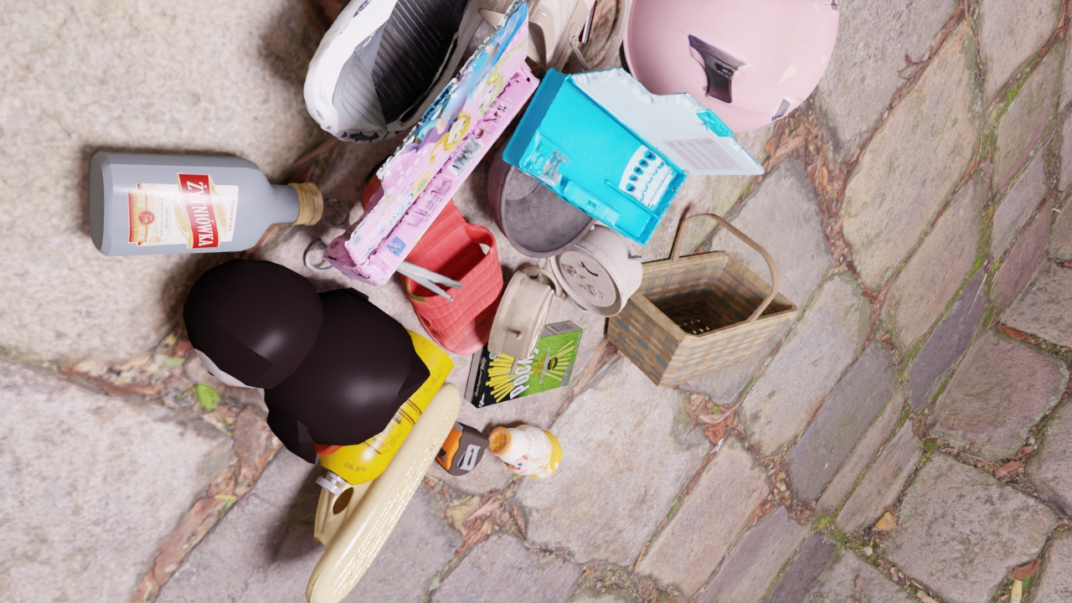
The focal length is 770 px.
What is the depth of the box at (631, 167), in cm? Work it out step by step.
Endpoints: (503, 152), (762, 173)
Real size ~ 24.6 cm
Apparent size = sqrt((762 - 503)**2 + (173 - 152)**2) = 260 px
Distance = focal length * real size / apparent size = 770 * 24.6 / 260 = 72.9 cm
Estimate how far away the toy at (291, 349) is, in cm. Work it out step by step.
Endpoints: (213, 268), (380, 433)
Real size ~ 19.3 cm
Apparent size = sqrt((380 - 213)**2 + (433 - 268)**2) = 235 px
Distance = focal length * real size / apparent size = 770 * 19.3 / 235 = 63.2 cm
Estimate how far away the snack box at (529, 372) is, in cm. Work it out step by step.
Endpoints: (469, 379), (578, 349)
Real size ~ 13.5 cm
Apparent size = sqrt((578 - 469)**2 + (379 - 349)**2) = 113 px
Distance = focal length * real size / apparent size = 770 * 13.5 / 113 = 92.0 cm
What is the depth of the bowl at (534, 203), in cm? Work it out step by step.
Endpoints: (492, 156), (585, 235)
Real size ~ 12.2 cm
Apparent size = sqrt((585 - 492)**2 + (235 - 156)**2) = 122 px
Distance = focal length * real size / apparent size = 770 * 12.2 / 122 = 77.0 cm
